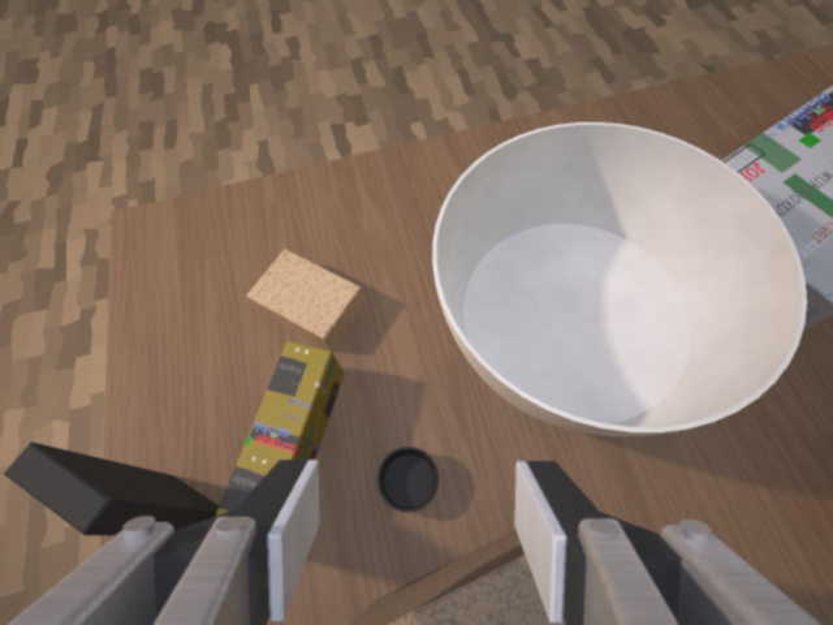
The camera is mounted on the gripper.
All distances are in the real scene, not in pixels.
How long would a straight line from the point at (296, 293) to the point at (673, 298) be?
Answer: 215 mm
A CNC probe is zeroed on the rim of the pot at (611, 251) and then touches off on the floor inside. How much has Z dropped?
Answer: 64 mm
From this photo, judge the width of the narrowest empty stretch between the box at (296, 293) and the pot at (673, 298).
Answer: 52 mm
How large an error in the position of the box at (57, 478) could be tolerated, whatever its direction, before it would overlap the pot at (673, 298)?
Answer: 131 mm
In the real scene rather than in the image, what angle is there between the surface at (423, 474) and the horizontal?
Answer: 1 degree
